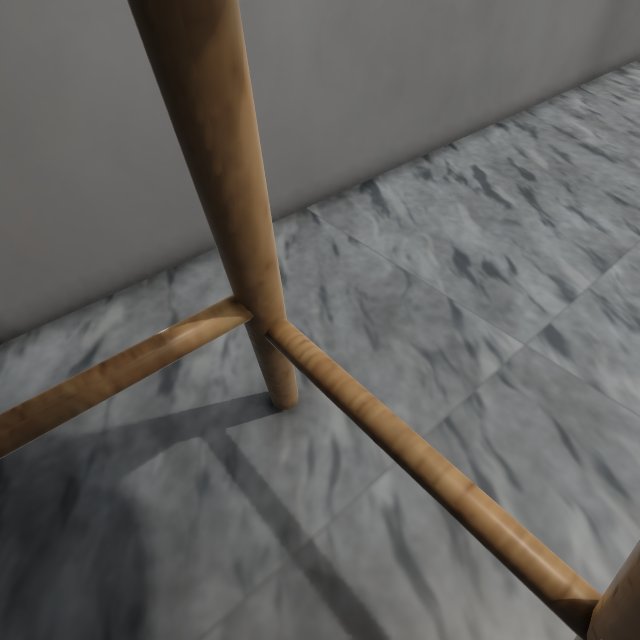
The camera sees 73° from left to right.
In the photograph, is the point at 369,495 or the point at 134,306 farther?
the point at 134,306

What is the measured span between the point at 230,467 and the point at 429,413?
7.88 inches

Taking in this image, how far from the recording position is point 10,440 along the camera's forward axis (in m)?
0.209

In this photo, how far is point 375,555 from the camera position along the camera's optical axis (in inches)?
13.49

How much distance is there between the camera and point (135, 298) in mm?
558

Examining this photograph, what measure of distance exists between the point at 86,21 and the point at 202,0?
0.369 meters

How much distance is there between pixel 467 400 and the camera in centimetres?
44.6

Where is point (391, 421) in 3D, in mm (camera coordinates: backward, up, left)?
(-240, -56, -40)

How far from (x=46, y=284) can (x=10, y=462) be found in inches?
7.96

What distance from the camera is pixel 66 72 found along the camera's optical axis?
15.96 inches

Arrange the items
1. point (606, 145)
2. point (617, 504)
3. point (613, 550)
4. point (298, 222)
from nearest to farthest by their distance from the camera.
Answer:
point (613, 550) → point (617, 504) → point (298, 222) → point (606, 145)

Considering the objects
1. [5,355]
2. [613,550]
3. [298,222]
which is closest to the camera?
[613,550]

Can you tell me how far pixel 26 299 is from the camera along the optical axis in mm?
494

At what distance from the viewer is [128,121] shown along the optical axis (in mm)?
464

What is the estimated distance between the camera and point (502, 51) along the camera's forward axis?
83.8 cm

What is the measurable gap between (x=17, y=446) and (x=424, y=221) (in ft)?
1.990

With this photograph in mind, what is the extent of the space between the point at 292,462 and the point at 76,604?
0.626ft

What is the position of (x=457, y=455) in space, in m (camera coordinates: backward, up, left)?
(-0.403, -0.126, -0.128)

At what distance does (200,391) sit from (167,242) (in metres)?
0.229

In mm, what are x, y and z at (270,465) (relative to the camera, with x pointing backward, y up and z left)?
(-396, -133, 45)

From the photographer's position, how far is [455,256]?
61.9cm

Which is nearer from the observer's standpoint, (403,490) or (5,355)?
(403,490)

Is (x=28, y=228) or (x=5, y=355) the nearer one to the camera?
(x=28, y=228)
